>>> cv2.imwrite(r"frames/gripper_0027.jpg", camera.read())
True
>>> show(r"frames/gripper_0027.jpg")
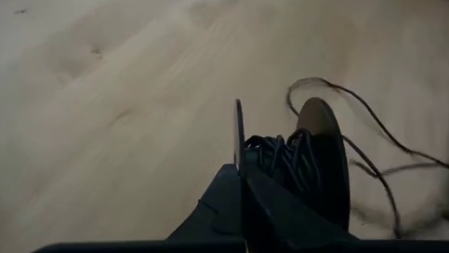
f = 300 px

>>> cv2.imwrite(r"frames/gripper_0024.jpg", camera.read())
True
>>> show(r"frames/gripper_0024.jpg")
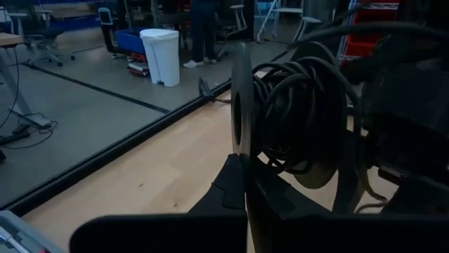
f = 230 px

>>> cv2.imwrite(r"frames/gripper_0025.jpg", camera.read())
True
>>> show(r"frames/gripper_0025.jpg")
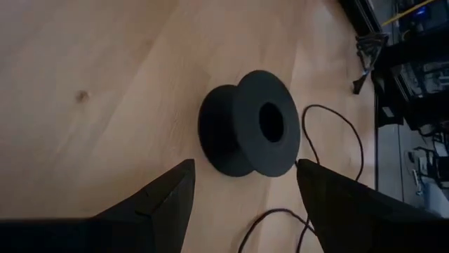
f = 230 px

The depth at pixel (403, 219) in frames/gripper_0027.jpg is 21 cm.
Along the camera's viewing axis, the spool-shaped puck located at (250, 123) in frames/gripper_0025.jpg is 13 cm out.
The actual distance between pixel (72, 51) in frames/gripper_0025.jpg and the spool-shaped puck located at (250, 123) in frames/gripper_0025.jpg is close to 10 cm.
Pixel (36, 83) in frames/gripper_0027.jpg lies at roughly 20 cm from the camera.
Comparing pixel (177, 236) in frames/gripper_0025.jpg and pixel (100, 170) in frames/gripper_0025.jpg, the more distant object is pixel (100, 170) in frames/gripper_0025.jpg.
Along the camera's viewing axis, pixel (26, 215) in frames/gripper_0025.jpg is 9 cm out.
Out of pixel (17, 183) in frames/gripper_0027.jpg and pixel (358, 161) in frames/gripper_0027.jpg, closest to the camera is pixel (17, 183) in frames/gripper_0027.jpg.
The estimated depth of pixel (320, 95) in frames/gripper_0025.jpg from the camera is 27 cm.
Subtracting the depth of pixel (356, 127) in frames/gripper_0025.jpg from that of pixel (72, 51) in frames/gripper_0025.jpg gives -23 cm.
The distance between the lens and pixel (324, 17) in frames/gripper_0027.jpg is 33 cm.
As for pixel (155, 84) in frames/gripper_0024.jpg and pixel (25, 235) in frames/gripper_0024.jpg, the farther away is pixel (155, 84) in frames/gripper_0024.jpg.
